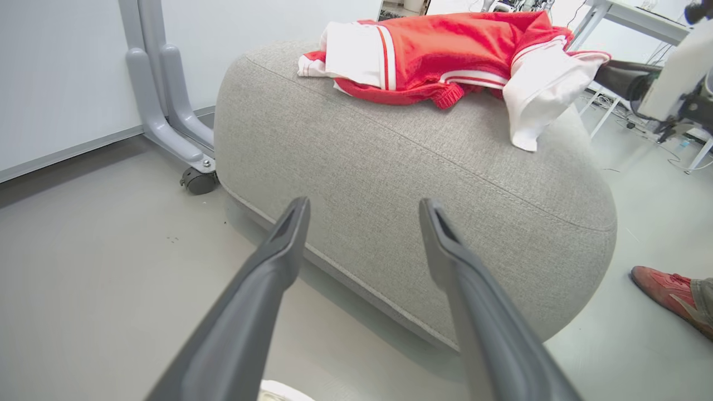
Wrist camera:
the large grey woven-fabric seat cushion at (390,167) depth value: 0.293 m
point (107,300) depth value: 0.386 m
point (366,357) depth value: 0.426 m
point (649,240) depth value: 0.957 m
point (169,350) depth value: 0.364 m
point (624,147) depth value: 1.818 m
